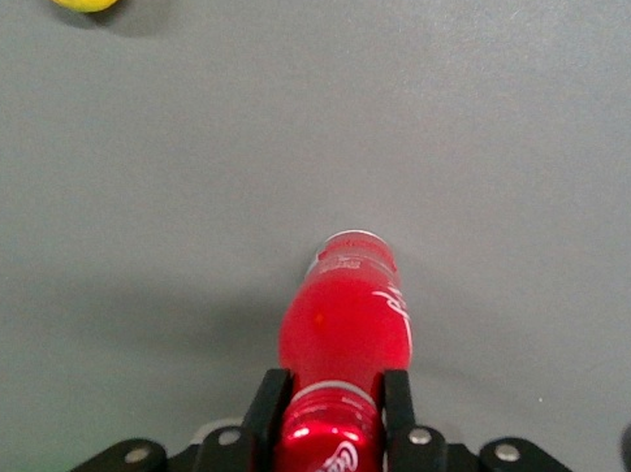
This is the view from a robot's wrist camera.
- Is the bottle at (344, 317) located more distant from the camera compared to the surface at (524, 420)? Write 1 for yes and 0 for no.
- 0
